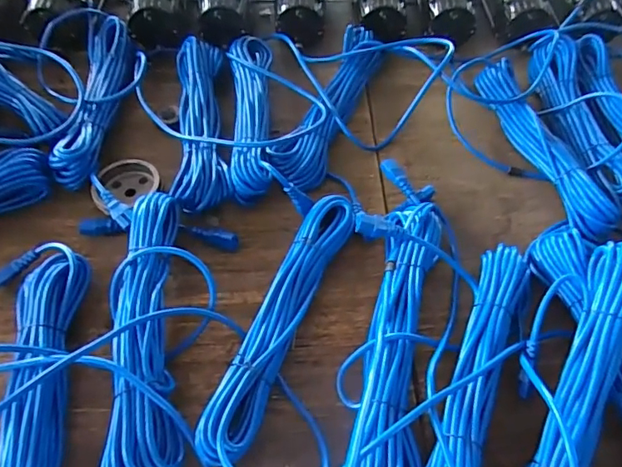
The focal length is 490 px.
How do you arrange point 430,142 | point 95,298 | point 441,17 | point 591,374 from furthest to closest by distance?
point 441,17 → point 430,142 → point 95,298 → point 591,374

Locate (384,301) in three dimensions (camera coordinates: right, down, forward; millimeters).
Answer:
(85, 79, 565)

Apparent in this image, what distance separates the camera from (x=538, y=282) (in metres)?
0.61

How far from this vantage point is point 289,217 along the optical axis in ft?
2.28

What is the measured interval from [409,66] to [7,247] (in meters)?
0.68

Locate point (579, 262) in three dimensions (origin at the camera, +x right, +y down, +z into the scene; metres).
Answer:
(0.323, 0.035, 0.576)

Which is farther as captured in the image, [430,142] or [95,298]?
[430,142]

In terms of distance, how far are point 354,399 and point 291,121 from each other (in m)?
0.47

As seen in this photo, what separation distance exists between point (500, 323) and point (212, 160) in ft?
1.43

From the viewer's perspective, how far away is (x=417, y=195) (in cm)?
69.5

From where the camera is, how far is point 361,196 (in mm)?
726

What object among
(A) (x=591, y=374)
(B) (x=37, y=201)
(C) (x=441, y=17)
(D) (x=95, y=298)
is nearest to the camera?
(A) (x=591, y=374)

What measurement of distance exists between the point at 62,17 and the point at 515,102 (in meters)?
0.77

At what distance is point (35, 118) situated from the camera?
0.74 m

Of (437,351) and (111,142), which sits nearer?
(437,351)

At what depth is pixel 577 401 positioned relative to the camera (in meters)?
0.48

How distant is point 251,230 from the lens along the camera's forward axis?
27.07 inches

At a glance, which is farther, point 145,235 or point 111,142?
point 111,142

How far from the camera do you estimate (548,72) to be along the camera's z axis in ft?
2.72

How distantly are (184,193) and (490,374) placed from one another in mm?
440

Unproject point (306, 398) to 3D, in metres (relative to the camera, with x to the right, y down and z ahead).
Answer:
(-0.004, 0.184, 0.549)

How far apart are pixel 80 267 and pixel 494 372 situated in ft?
1.62

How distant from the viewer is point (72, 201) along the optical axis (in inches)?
28.48
